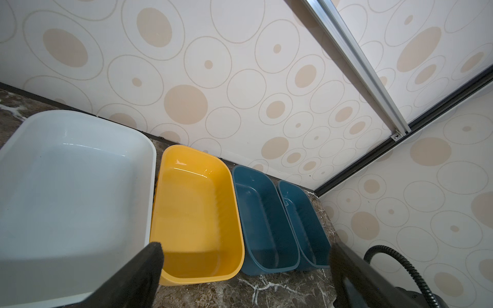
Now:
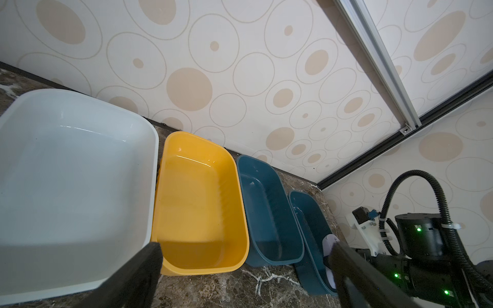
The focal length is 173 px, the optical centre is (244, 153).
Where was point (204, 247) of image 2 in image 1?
[200, 256]
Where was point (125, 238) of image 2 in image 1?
[123, 250]
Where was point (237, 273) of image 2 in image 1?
[234, 282]
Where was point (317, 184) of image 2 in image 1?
[314, 191]
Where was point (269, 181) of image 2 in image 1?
[265, 190]
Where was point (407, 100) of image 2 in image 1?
[394, 109]
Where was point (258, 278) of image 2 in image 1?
[255, 287]
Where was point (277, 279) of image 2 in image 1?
[274, 287]
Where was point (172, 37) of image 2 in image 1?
[168, 58]
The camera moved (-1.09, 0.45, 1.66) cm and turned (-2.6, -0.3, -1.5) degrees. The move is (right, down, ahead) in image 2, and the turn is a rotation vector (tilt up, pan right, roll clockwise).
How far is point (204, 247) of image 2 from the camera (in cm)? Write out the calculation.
Same point in image 1: (200, 256)
Lens distortion: small, but non-square pixels can throw off triangulation
Depth ~ 31.2 cm
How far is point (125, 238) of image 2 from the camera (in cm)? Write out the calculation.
Same point in image 1: (123, 250)
Lens distortion: small, but non-square pixels can throw off triangulation
Depth ~ 25.1 cm
